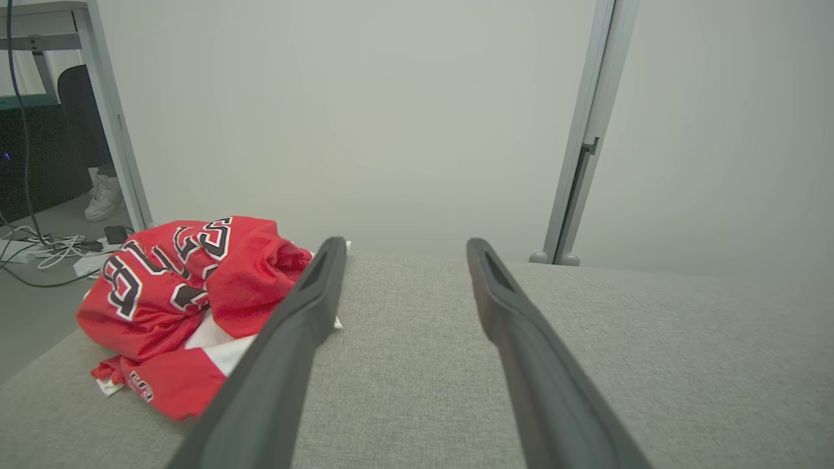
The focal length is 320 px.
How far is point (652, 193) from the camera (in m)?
0.657
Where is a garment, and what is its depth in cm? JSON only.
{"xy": [186, 266], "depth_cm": 25.9}
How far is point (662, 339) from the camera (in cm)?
30.3
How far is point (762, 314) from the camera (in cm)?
35.1
